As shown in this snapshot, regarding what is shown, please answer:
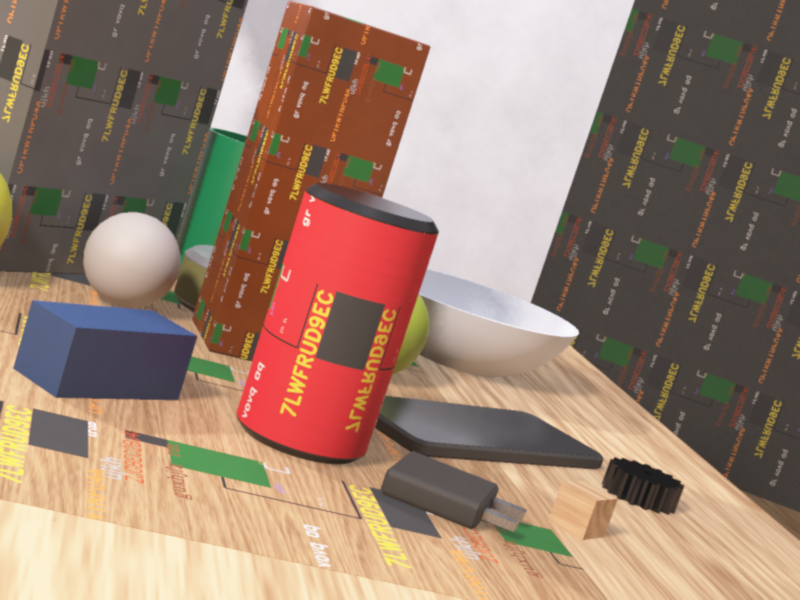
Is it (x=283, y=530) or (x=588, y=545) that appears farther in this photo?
(x=588, y=545)

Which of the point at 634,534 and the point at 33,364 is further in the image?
the point at 634,534

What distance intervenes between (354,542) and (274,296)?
0.464 ft

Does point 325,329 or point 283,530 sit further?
point 325,329

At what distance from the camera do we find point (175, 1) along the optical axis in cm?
84.1

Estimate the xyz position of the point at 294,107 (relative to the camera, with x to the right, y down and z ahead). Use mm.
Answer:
(-58, -106, 748)

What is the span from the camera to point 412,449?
0.70m

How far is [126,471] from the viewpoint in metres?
0.54

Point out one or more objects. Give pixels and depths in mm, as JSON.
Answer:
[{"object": "plug", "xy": [448, 492], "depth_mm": 609}, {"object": "cube", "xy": [583, 510], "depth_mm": 648}]

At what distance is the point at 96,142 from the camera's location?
2.711 feet

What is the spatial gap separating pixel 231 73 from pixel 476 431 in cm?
61.8

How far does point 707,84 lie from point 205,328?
10.406 ft

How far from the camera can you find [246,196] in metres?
0.78

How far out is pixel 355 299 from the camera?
61.4 centimetres

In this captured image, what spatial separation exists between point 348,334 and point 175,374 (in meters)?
0.09

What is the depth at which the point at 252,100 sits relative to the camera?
1.27 m

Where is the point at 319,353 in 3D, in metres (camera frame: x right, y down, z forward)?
(-0.037, 0.024, 0.618)

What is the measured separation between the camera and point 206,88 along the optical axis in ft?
2.94
